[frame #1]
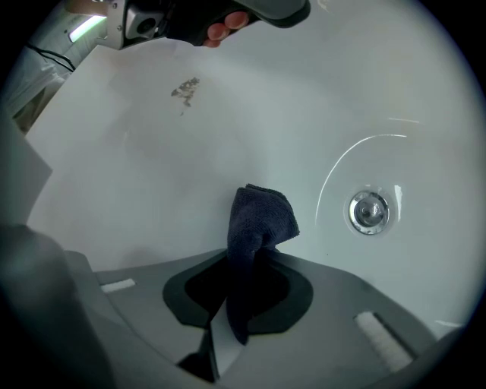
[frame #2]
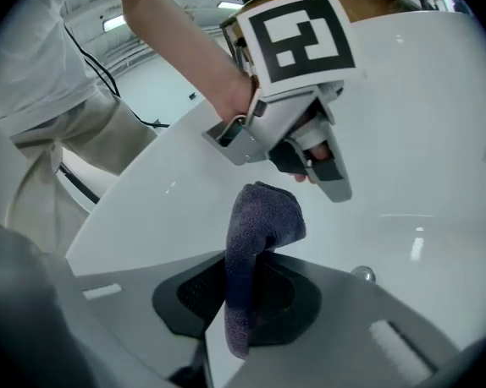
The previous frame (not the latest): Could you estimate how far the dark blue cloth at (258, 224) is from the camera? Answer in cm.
8.9 centimeters
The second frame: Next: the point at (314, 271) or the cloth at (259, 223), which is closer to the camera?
The point at (314, 271)
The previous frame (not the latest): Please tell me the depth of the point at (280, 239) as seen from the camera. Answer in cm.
9.6 centimeters
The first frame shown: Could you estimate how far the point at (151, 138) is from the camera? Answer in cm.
9.1 centimeters
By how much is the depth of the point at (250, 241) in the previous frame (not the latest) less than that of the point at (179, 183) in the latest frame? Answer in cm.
6.9 centimeters
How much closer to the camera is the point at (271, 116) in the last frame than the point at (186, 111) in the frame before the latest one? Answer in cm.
2.6 centimeters
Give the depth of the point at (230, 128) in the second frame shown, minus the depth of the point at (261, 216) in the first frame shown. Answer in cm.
3.7 centimeters
